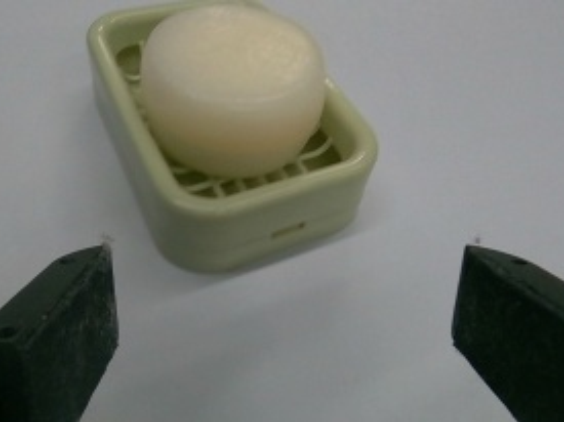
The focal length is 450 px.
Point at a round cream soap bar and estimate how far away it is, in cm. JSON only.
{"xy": [234, 87], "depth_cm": 14.6}
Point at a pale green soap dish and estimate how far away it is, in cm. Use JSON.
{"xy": [255, 220], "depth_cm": 14.8}
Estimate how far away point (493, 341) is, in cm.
8.6
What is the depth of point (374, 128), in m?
0.216
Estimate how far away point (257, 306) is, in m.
0.157
